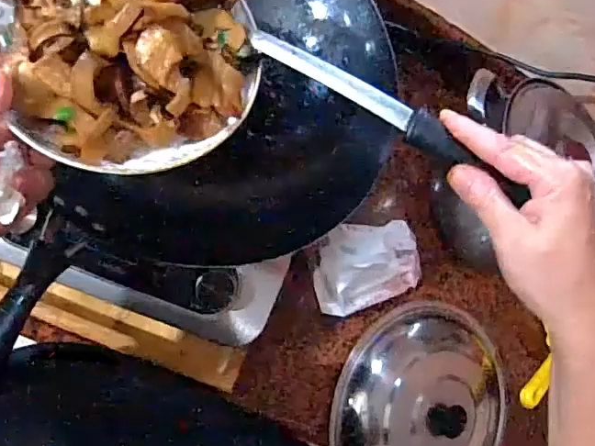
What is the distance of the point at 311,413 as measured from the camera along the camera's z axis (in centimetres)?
66.7

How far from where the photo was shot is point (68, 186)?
1.441 ft

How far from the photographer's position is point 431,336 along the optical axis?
2.506 feet

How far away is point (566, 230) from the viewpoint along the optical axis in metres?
0.287

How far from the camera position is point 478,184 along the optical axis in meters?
0.322

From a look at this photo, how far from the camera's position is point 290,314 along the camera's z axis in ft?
2.254
